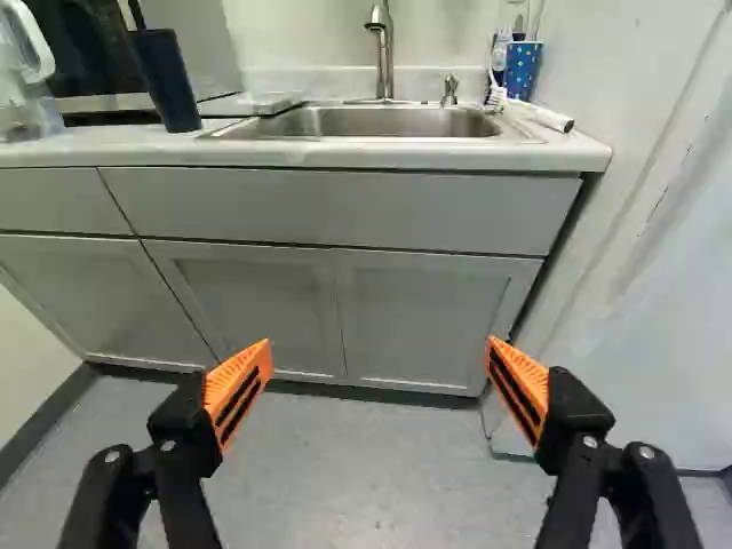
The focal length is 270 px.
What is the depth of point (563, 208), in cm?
49.8
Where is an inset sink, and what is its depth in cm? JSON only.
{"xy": [395, 122], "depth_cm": 83.9}
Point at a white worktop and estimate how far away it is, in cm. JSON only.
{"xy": [70, 151], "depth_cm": 51.1}
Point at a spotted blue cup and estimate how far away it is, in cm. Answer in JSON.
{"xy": [523, 70], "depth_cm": 71.4}
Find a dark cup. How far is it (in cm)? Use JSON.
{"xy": [167, 77], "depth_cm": 50.0}
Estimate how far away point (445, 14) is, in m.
0.790
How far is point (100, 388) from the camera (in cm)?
101.9
